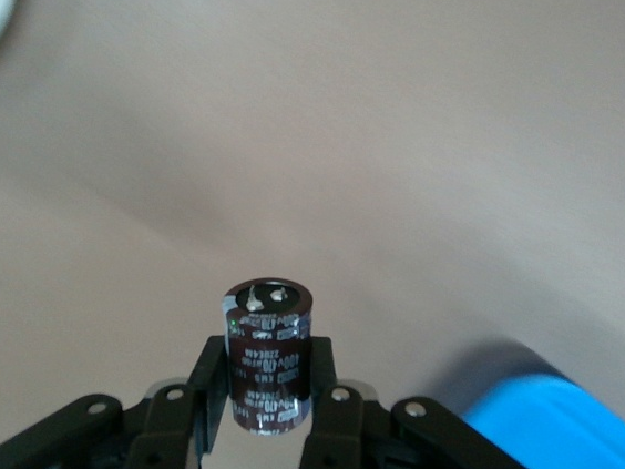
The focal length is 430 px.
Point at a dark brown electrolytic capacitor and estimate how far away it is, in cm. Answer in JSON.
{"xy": [267, 355], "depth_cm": 13.4}
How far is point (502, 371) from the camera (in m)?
0.29
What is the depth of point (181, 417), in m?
0.11
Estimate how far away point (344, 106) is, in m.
0.25
